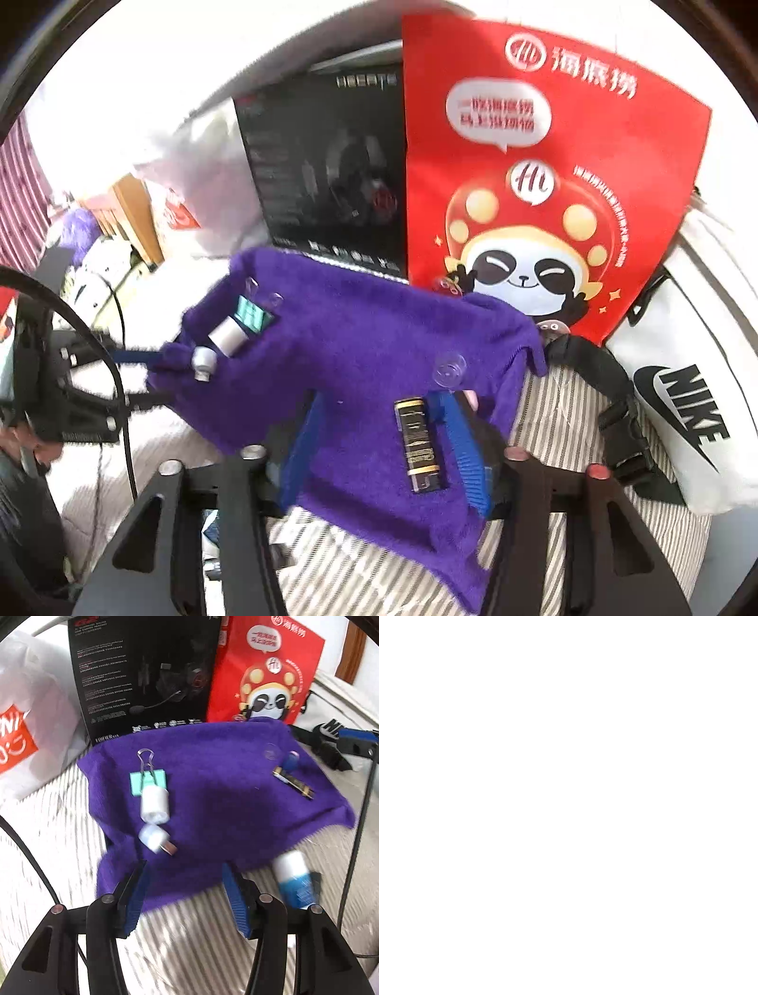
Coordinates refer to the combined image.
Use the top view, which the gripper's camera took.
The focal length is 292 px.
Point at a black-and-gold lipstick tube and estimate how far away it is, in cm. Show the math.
Position in the image: (420, 446)
Opposite edges: (403, 448), (434, 441)
Size in pixels = √((434 − 403)² + (448 − 441)²) = 32 px
True size ≈ 2.4 cm
Distance from the camera = focal length × true size ÷ size in pixels = 292 × 2.4 ÷ 32 = 21.9 cm
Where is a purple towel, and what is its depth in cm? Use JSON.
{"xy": [360, 332], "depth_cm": 28.7}
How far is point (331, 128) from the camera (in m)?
0.224
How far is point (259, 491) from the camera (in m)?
0.062
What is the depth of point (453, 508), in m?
0.178
